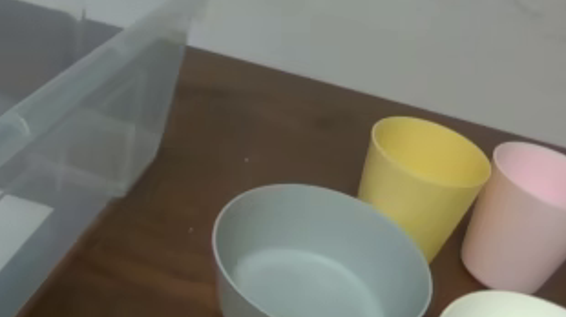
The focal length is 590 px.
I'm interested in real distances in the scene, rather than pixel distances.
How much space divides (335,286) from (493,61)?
338 mm

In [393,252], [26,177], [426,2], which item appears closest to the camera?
[26,177]

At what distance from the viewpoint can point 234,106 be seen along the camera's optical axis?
530 mm

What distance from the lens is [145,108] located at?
0.362 meters

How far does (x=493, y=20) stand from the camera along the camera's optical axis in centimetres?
56.9

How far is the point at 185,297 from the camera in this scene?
0.326 metres

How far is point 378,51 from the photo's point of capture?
23.58 inches

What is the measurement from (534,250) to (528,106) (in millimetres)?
283

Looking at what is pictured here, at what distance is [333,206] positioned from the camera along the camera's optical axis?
362 mm

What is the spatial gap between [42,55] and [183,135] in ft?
0.388

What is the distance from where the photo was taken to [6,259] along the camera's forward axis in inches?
10.01

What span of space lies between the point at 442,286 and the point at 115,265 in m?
0.208

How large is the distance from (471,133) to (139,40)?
1.354 feet

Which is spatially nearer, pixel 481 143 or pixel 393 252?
pixel 393 252

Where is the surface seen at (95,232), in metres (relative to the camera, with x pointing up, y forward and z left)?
(-0.044, 0.354, 0.112)

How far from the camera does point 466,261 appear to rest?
40.8 centimetres

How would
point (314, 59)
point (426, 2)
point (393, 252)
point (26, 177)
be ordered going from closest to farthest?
point (26, 177) < point (393, 252) < point (426, 2) < point (314, 59)

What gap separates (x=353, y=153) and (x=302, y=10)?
0.167 meters

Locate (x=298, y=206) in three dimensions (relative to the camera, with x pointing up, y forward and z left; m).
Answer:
(-0.029, 0.361, -0.010)

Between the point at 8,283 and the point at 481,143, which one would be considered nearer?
the point at 8,283

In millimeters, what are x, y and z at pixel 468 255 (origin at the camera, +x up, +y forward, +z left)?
(-67, 407, -128)

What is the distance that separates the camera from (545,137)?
0.625 m

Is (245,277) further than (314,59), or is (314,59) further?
(314,59)
